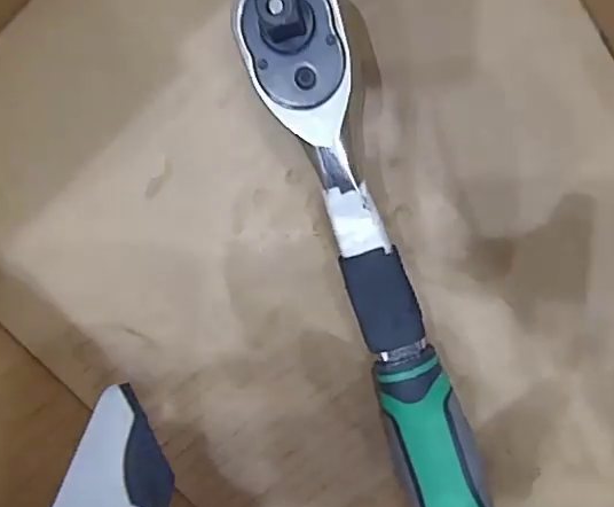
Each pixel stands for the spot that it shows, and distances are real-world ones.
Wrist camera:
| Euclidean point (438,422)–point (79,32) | 18 centimeters |
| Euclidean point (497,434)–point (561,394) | 3 centimeters |
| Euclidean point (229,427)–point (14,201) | 11 centimeters |
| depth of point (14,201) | 22 centimeters |
